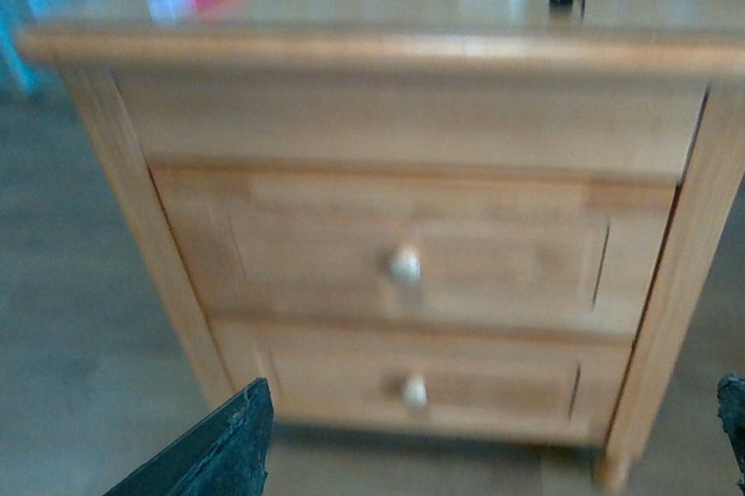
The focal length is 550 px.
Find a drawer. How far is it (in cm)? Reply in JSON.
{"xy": [437, 252], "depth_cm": 42.0}
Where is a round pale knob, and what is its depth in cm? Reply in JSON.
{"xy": [416, 399], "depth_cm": 52.1}
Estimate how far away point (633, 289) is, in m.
0.43
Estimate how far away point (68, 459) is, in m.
0.67
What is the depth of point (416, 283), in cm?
43.7
